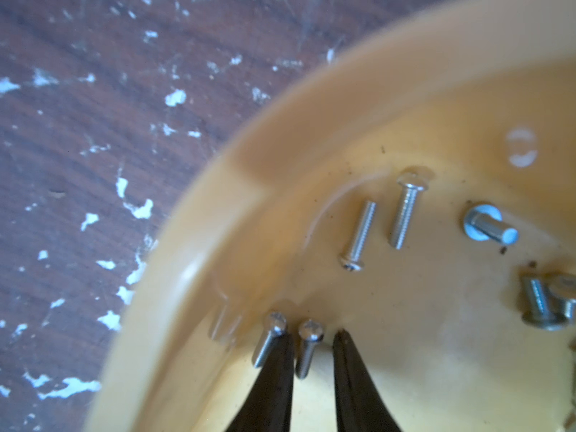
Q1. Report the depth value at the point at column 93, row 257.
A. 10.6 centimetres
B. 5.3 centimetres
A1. A

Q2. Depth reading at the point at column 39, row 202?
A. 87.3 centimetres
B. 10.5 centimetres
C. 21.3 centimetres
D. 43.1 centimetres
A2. B

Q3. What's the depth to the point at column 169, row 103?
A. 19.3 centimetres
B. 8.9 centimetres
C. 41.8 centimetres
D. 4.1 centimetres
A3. B

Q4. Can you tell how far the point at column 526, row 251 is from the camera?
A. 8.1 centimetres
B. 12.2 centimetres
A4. A

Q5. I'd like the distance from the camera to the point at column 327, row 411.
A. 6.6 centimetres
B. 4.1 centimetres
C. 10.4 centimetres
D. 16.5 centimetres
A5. C

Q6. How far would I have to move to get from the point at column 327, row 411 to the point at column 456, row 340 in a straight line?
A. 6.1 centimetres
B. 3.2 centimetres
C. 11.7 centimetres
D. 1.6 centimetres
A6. A

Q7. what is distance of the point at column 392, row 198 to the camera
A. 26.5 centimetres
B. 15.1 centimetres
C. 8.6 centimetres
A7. C

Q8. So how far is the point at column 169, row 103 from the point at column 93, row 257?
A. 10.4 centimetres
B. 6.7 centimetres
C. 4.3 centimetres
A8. B

